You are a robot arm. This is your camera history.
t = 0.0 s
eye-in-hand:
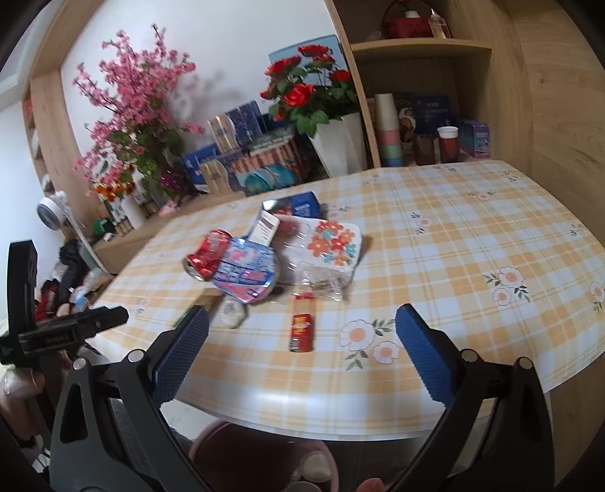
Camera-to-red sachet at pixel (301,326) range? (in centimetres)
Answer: Somewhere near 25.0 cm.
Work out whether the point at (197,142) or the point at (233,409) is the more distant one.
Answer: The point at (197,142), by depth.
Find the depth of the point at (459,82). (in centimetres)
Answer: Somewhere near 55.9 cm.
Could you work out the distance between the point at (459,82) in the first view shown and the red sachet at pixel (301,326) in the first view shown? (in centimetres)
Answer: That's roughly 95.2 cm.
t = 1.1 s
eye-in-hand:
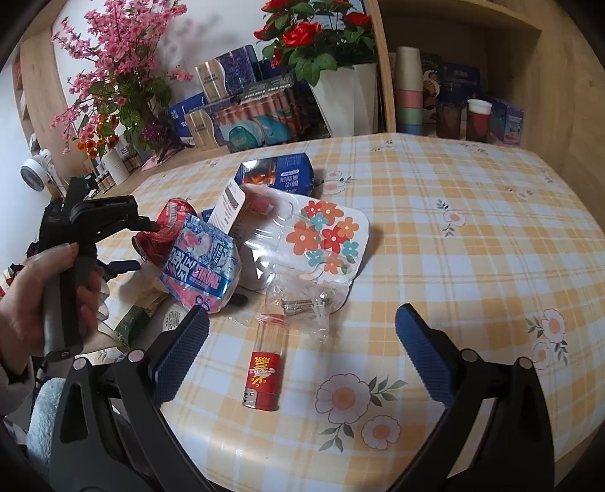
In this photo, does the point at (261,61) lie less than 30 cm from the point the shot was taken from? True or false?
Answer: False
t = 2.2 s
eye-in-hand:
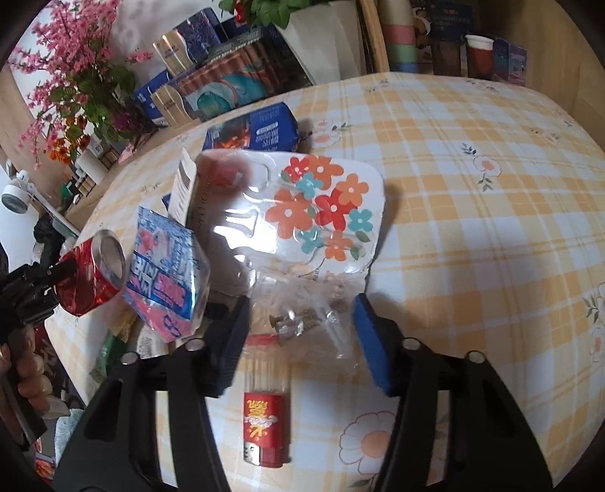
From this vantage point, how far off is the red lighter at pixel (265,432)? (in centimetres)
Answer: I'd say 9.3 cm.
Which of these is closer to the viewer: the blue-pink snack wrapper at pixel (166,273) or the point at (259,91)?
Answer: It looks like the blue-pink snack wrapper at pixel (166,273) is nearer.
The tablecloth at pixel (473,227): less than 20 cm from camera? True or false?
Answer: True
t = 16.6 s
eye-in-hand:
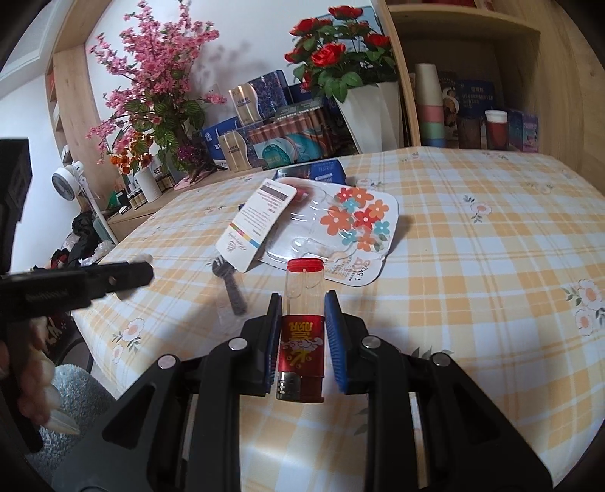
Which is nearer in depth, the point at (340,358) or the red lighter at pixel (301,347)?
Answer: The point at (340,358) is nearer.
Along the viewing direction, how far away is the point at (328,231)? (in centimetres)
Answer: Around 23.4 cm.
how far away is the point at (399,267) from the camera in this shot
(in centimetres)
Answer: The depth is 19.1 cm.
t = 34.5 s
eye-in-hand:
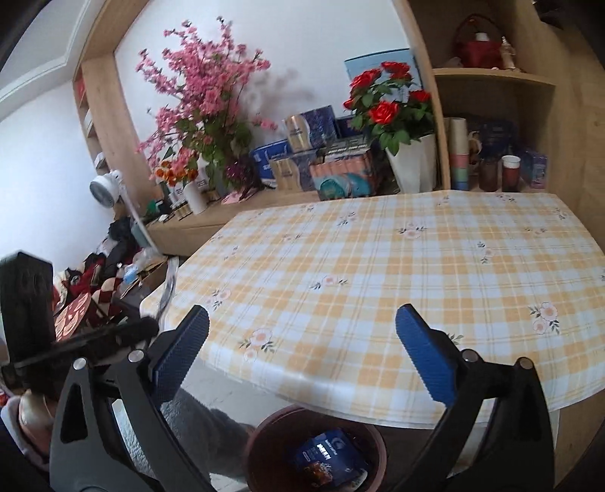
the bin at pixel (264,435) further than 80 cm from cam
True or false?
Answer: False
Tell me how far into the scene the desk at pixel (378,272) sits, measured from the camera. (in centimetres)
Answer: It's roughly 40.8 cm from the lens.
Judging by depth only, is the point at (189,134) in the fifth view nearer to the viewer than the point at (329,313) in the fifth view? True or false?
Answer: False
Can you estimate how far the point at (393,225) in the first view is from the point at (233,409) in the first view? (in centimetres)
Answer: About 35.4 cm, straight-line.
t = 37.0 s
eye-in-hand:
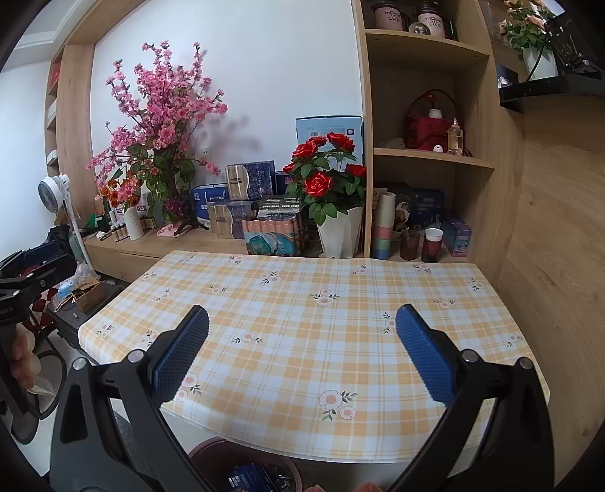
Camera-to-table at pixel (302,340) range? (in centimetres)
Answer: Estimated at 45.6 cm.
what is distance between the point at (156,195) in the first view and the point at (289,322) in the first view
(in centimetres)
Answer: My estimate is 130.9 cm.
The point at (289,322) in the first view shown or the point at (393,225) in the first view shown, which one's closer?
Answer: The point at (289,322) in the first view shown, I think.
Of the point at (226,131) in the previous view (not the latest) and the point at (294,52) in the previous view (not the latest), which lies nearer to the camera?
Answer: That would be the point at (294,52) in the previous view (not the latest).
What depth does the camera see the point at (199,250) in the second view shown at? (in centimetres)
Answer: 23.0 cm, roughly.
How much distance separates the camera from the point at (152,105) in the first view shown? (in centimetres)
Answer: It's 78.7 cm away.
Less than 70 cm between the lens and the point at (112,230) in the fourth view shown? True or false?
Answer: False
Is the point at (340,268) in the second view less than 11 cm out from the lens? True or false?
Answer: False
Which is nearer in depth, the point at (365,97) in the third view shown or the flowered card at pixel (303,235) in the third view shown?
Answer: It's the flowered card at pixel (303,235) in the third view shown.
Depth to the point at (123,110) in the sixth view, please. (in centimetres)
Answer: About 68.3 cm from the camera.
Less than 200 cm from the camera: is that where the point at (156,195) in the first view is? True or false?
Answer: True
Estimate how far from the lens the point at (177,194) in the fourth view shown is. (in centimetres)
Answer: It's roughly 97.1 cm from the lens.
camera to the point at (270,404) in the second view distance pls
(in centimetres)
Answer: Roughly 13.8 cm.
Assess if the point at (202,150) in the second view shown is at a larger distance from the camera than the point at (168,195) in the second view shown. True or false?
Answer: True
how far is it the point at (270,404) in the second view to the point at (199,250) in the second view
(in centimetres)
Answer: It comes to 16.6 cm.
